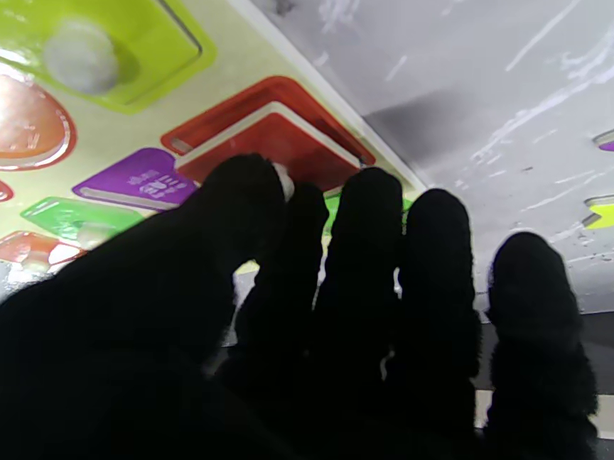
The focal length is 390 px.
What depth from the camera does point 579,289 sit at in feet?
0.99

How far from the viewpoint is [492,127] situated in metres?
0.12

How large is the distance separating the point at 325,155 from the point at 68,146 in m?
0.08

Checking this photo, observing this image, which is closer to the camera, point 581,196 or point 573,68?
point 573,68

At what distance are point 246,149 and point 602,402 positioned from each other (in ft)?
1.49

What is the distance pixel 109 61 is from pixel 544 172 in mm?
141

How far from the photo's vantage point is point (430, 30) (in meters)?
0.09

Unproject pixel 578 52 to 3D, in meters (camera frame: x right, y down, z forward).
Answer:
(0.063, -0.041, 0.091)

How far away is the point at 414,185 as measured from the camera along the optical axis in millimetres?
143

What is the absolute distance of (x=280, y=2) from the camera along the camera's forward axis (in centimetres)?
7.8

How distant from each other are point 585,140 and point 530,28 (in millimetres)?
57

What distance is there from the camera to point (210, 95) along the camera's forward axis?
95 mm

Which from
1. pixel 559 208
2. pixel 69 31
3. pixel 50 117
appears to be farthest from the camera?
pixel 559 208

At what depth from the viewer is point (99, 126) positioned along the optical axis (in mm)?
105

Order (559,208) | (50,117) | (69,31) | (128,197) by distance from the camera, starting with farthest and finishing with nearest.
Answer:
(559,208), (128,197), (50,117), (69,31)

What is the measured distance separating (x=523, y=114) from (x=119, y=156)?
121mm

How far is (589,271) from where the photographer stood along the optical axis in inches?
10.21

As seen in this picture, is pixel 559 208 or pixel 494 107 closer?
pixel 494 107

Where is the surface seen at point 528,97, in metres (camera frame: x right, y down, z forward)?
(0.059, -0.036, 0.105)

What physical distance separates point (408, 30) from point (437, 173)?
0.215 ft

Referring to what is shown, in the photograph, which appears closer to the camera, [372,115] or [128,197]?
[372,115]

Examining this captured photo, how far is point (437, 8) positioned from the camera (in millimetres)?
80

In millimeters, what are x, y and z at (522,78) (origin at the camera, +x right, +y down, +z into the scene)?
(54, -38, 99)
